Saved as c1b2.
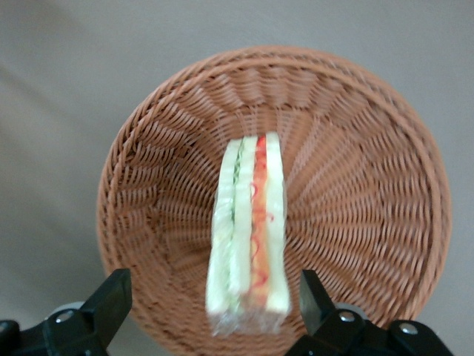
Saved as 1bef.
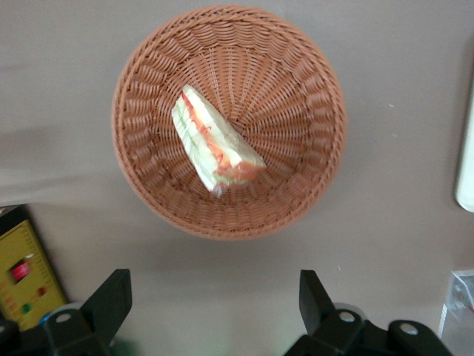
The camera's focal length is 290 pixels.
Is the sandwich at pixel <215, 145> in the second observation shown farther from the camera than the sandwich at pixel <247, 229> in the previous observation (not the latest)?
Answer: yes
